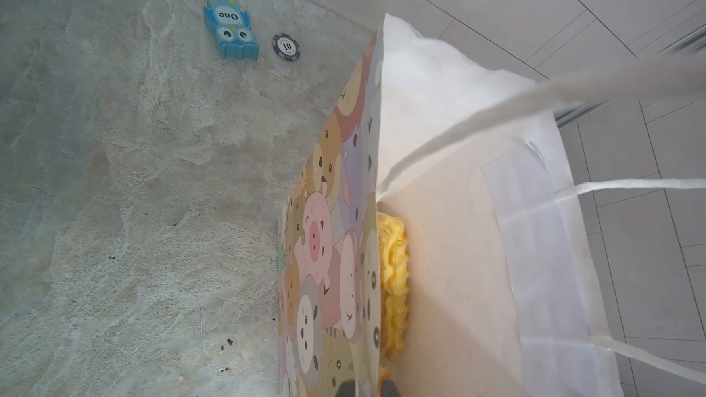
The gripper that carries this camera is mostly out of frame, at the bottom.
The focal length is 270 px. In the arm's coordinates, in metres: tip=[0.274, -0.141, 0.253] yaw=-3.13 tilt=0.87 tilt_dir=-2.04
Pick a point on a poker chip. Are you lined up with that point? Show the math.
Poker chip: pixel (284, 43)
Where the gripper would land if lowered vertically: (325, 370)
Gap right in the image ≈ -0.016 m
Gap up in the image ≈ 0.378 m
Image right, in the arm's axes = (cos(yaw), sin(yaw)) = (cos(-3.13), sin(-3.13)) = (-1.000, -0.012)
Image up, in the arm's axes = (-sin(yaw), cos(yaw)) = (0.012, -1.000)
Move = gap right × image right + gap up × image up = -0.016 × (-1.000, -0.012) + 0.378 × (0.012, -1.000) = (0.021, -0.378) m
Goal = tip + move = (0.274, -0.141) + (0.021, -0.378) = (0.295, -0.519) m
Distance to move = √(0.021² + (-0.378)²) = 0.379 m
Lined up (within 0.02 m)? 0.379 ≥ 0.02, so no
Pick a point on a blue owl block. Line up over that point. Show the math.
Blue owl block: pixel (228, 22)
Where the gripper would land if lowered vertically: (325, 370)
Gap right in the image ≈ -0.085 m
Gap up in the image ≈ 0.366 m
Image right, in the arm's axes = (cos(yaw), sin(yaw)) = (cos(-3.13), sin(-3.13)) = (-1.000, -0.012)
Image up, in the arm's axes = (-sin(yaw), cos(yaw)) = (0.012, -1.000)
Move = gap right × image right + gap up × image up = -0.085 × (-1.000, -0.012) + 0.366 × (0.012, -1.000) = (0.089, -0.365) m
Goal = tip + move = (0.274, -0.141) + (0.089, -0.365) = (0.363, -0.506) m
Distance to move = √(0.089² + (-0.365)²) = 0.376 m
Lined up to begin with (within 0.02 m)? 0.376 ≥ 0.02, so no
